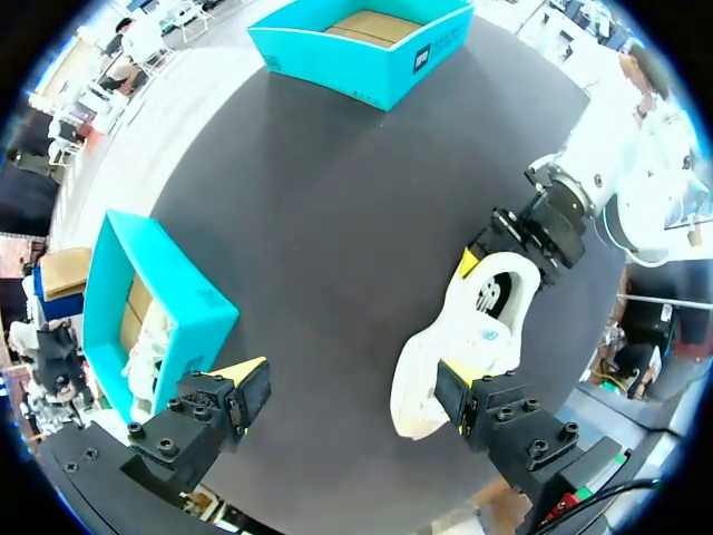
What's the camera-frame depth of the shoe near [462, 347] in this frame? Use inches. Its depth is about 9.1 in.
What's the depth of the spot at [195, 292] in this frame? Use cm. 28.6 cm.
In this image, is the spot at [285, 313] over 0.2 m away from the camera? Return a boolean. true
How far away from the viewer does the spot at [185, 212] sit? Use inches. 14.0 in, roughly.
